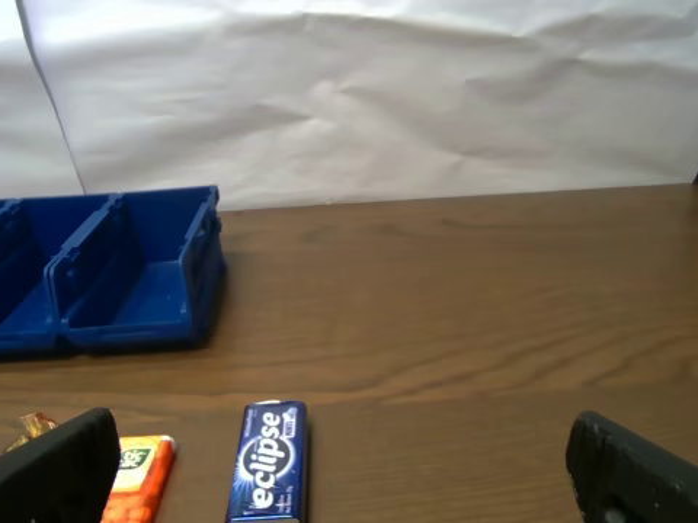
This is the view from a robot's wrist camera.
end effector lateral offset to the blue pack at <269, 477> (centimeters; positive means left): 4.3
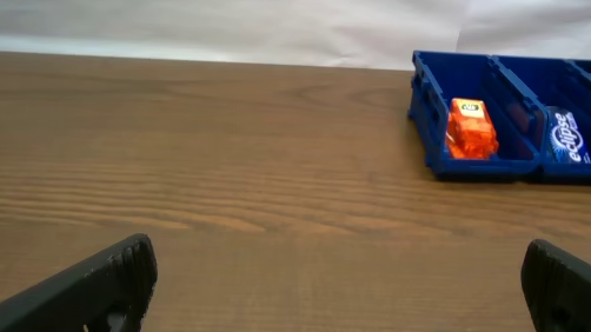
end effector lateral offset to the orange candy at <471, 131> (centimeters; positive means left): -12.7
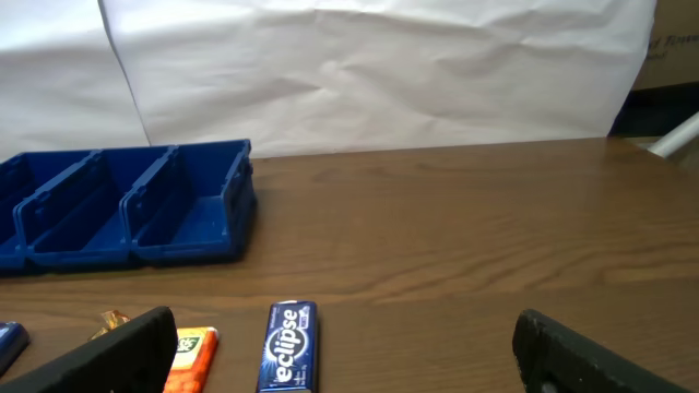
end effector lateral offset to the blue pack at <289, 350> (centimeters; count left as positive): 4.4
